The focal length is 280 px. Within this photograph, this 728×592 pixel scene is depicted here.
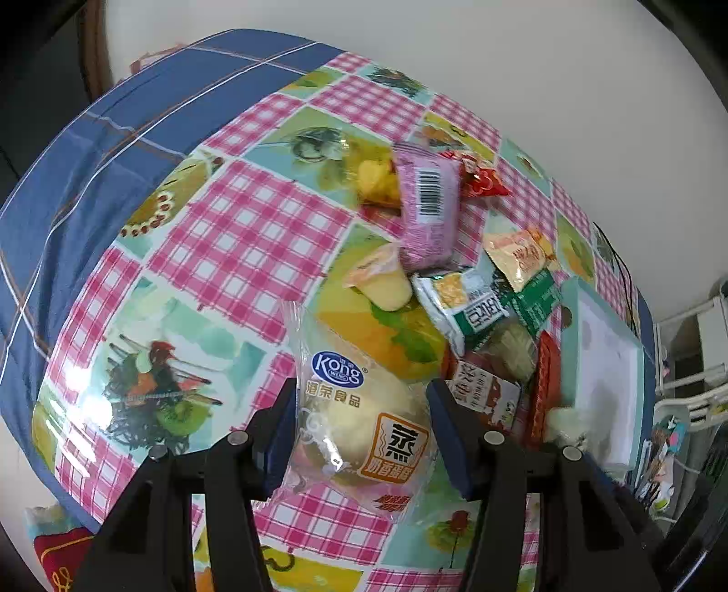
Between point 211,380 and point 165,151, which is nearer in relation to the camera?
point 211,380

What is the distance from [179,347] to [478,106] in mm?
529

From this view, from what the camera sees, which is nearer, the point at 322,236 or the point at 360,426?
the point at 360,426

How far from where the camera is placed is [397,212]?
0.245 m

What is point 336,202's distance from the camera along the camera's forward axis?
0.747 feet

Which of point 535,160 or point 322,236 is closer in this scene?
point 322,236

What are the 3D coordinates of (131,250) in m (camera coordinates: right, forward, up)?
(-0.182, 0.161, 0.049)

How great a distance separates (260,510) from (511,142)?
1.909ft

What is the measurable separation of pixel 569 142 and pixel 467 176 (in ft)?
1.037

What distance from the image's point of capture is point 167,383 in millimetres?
148

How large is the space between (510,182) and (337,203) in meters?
0.265

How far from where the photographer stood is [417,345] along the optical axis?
213mm

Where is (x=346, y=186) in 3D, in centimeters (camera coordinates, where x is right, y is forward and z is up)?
(-1.5, 23.6, 11.5)

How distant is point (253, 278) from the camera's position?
0.188 metres

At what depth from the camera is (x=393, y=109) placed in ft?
0.976

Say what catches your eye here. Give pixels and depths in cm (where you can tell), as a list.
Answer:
- blue cloth [90,150]
- clear Kong-brand steamed cake packet [359,423]
- jelly cup [383,283]: 18.2 cm
- pink packet [427,205]: 18.2 cm

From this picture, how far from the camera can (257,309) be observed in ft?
0.599

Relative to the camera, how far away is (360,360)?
0.113m
